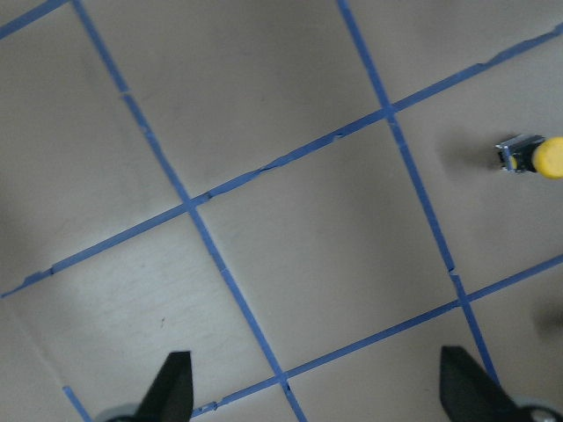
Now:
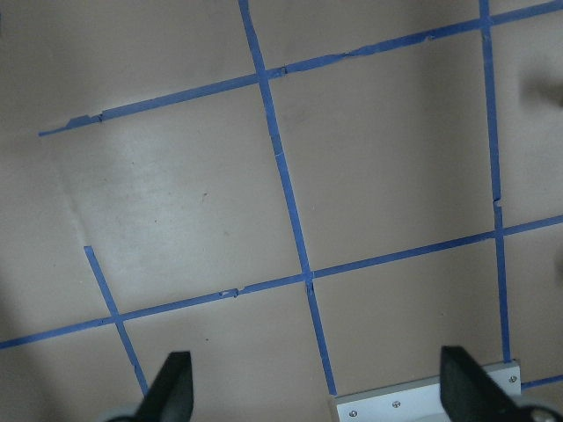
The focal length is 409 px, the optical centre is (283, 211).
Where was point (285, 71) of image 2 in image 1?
[209, 196]
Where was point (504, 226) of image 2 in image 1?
[467, 293]
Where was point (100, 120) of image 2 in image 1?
[52, 273]
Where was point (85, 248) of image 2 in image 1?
[64, 388]
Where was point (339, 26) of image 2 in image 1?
[250, 146]
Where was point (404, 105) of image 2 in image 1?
[331, 202]
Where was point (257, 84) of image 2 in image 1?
[186, 213]
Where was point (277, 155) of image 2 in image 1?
[221, 271]
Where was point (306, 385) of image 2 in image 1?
out of view
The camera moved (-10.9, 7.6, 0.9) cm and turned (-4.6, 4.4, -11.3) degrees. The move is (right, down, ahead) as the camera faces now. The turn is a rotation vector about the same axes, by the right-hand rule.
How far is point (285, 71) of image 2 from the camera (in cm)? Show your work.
Match in image 1: (209, 196)
Lens distortion: small
Corrected for the turn = (209, 196) rotated by (4.6, -4.4, 11.3) degrees = (183, 145)
Disparity in x = 183 - 285 = -102 px
Pixels from centre = 183 - 283 = -100 px
Depth = (focal length * move right - pixels from centre * move ahead) / disparity = (409 * (-10.9) - (-100) * 0.9) / (-102) = (-4458.1 - (-90)) / (-102) = -4368.1 / (-102) = 42.8 cm
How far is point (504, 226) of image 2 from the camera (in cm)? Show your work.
Match in image 1: (467, 293)
Lens distortion: small
Corrected for the turn = (467, 293) rotated by (4.6, -4.4, 11.3) degrees = (413, 287)
Disparity in x = 413 - 504 = -91 px
Pixels from centre = 413 - 283 = 130 px
Depth = (focal length * move right - pixels from centre * move ahead) / disparity = (409 * (-10.9) - 130 * 0.9) / (-91) = (-4458.1 - 117) / (-91) = -4575.1 / (-91) = 50.3 cm
